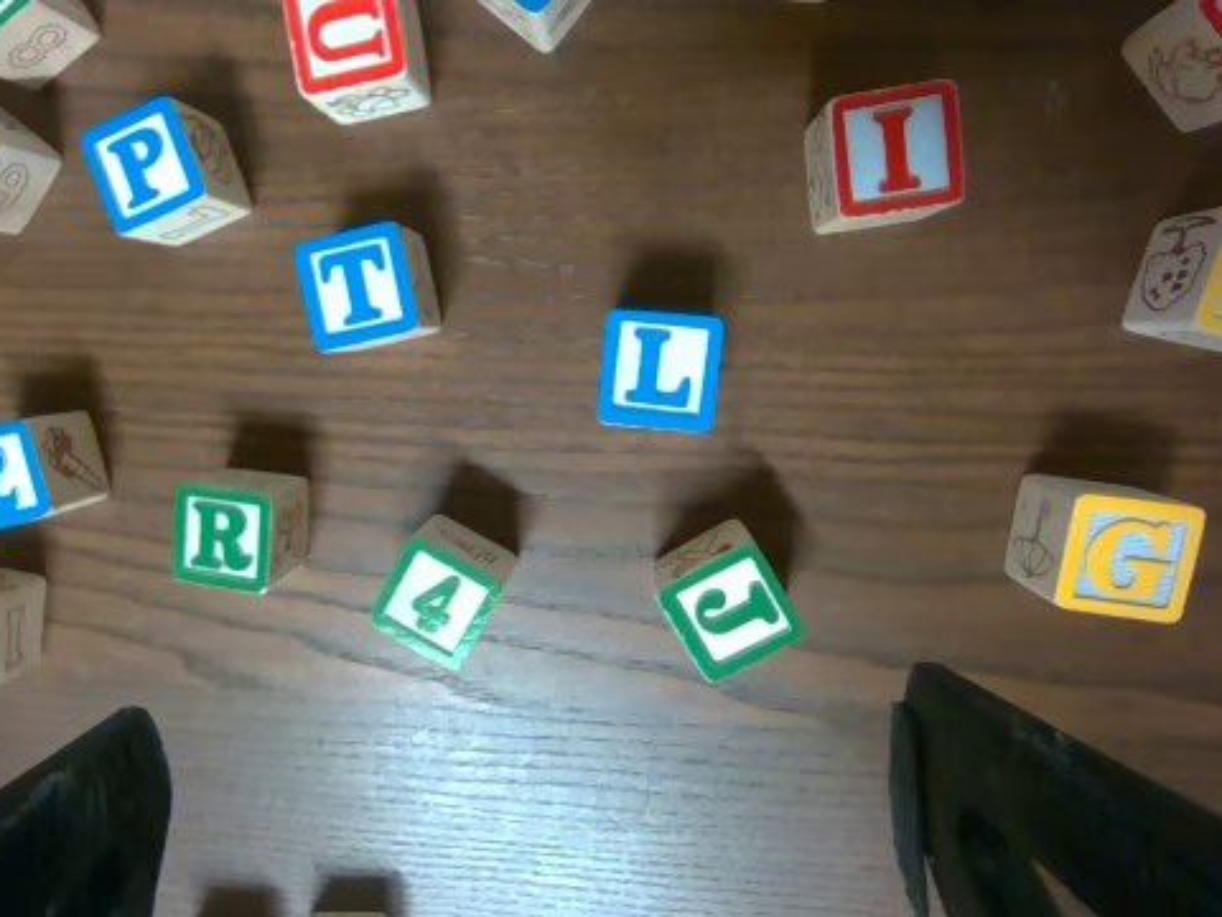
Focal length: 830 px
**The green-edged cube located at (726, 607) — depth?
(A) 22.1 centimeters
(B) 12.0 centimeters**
A

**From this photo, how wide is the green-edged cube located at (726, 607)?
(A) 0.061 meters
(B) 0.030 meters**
B

